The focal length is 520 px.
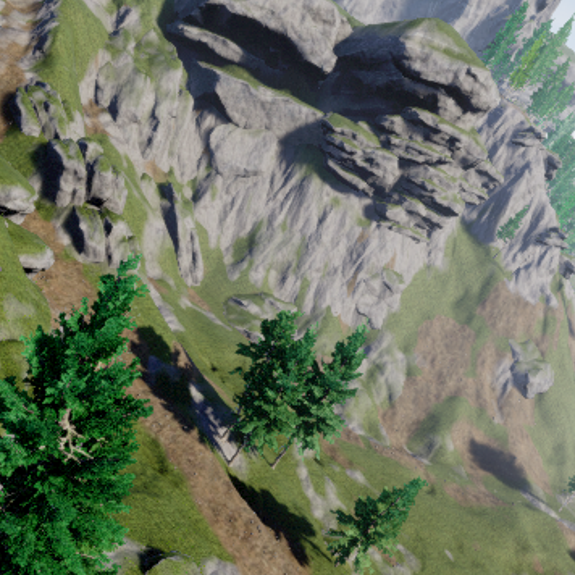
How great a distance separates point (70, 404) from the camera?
34.7 ft

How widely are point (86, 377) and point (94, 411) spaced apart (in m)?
2.13

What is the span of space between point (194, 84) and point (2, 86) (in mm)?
34390

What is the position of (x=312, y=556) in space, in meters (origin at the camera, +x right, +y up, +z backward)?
(1.91, -20.30, -37.20)

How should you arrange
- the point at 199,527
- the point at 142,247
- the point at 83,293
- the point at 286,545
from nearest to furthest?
the point at 199,527, the point at 286,545, the point at 83,293, the point at 142,247

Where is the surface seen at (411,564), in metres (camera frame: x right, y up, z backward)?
(12.05, -27.33, -49.88)

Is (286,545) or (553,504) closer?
(286,545)

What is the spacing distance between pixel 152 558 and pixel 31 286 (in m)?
17.1

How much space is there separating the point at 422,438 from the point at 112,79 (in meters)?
65.4

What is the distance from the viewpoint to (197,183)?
78.2 metres

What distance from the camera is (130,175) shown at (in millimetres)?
65152

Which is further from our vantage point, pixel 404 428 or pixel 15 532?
pixel 404 428

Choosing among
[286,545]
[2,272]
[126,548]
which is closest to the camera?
[126,548]

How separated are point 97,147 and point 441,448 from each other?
60712 mm

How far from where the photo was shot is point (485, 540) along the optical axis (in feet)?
201

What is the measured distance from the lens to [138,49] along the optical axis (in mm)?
74234

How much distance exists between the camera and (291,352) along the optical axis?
36606 millimetres

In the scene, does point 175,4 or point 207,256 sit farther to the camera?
point 175,4

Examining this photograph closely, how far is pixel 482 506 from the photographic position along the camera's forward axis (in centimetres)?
6777

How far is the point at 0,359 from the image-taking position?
23048mm

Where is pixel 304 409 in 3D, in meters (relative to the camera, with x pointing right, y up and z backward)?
(1.23, -9.81, -40.86)

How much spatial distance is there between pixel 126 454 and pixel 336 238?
238ft

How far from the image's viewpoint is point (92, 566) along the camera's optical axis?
13.4 meters
